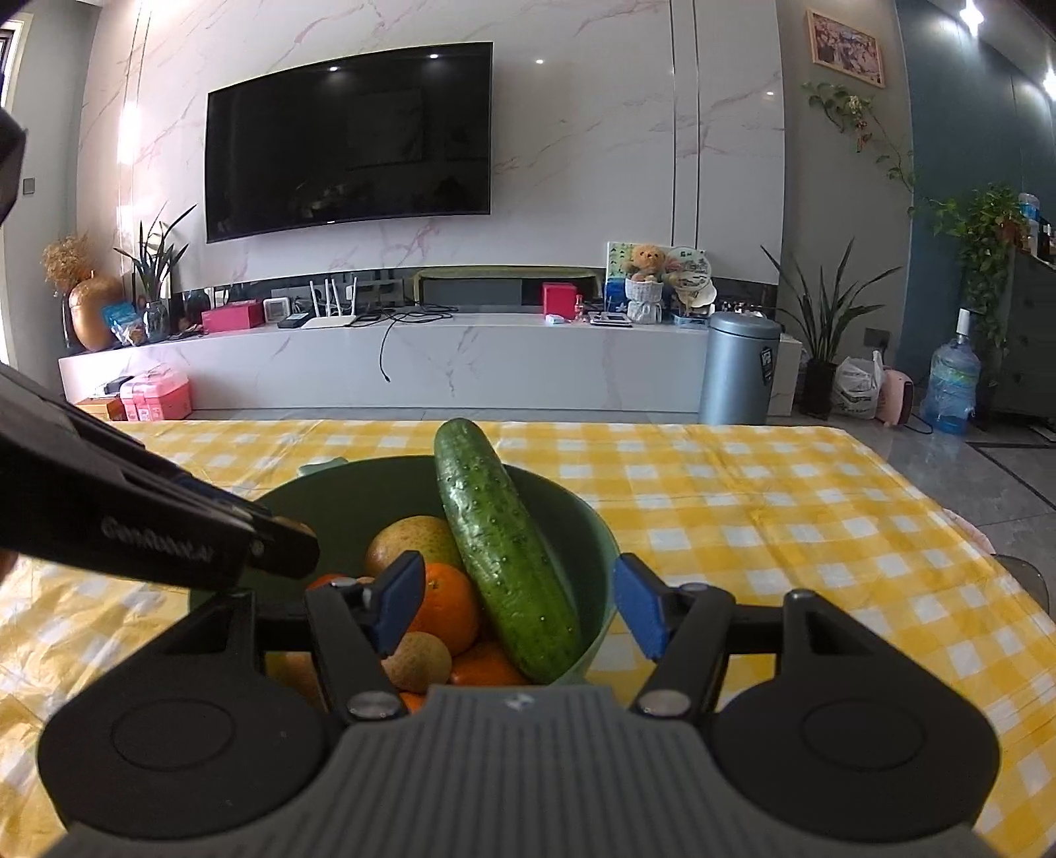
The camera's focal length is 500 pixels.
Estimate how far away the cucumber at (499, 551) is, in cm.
22.6
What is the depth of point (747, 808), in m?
0.037
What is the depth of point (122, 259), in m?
1.733
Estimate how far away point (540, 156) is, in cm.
163.8
